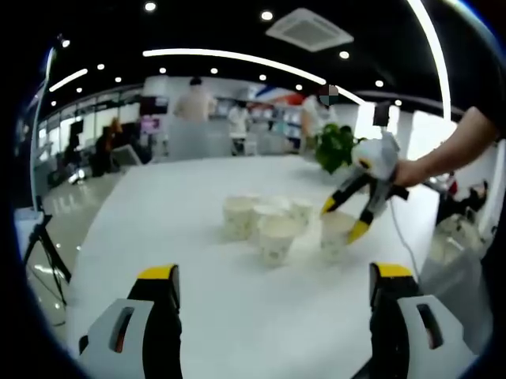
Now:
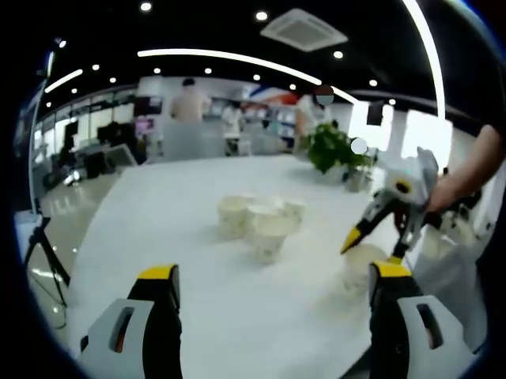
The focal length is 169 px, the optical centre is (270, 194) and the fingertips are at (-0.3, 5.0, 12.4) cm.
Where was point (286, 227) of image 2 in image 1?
[293, 228]
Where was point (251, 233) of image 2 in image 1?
[256, 234]
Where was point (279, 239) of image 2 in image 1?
[285, 241]
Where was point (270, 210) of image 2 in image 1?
[276, 210]
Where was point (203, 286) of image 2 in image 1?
[206, 286]
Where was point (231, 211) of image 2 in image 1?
[236, 211]
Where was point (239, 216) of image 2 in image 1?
[244, 217]
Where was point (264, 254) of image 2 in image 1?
[270, 256]
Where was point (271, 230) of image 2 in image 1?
[277, 231]
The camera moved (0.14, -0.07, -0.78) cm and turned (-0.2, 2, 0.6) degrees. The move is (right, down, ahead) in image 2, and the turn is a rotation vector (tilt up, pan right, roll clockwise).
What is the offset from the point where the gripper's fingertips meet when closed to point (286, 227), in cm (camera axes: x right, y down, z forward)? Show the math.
In image 1: (293, 228)
Lens distortion: small
Corrected for the turn = (293, 228) rotated by (0.2, -2, -0.6) degrees = (287, 227)
Disparity in x = 287 - 286 = 1 px, too small to triangulate
Estimated depth ≈ 31.6 cm
Right of the camera = (x - centre x) × depth / focal length = (286 - 270) × 31.6 / 169 = 3.0 cm
Down from the camera = (y - centre y) × depth / focal length = (227 - 194) × 31.6 / 169 = 6.2 cm
From the fingertips = (right, down, depth) - fingertips = (3.0, 6.2, 31.6) - (-0.3, 5.0, 12.4) = (3.3, 1.2, 19.2) cm
Between the fingers? no
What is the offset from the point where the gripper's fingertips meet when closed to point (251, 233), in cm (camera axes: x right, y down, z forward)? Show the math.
In image 1: (256, 234)
Lens distortion: small
Corrected for the turn = (256, 234) rotated by (0.2, -2, -0.6) degrees = (250, 234)
Disparity in x = 250 - 251 = -1 px, too small to triangulate
Estimated depth ≈ 36.4 cm
Right of the camera ≈ -4.3 cm
Down from the camera ≈ 8.7 cm
From the fingertips = (right, down, depth) - fingertips = (-4.3, 8.7, 36.4) - (-0.3, 5.0, 12.4) = (-4.0, 3.7, 24.0) cm
Between the fingers? no
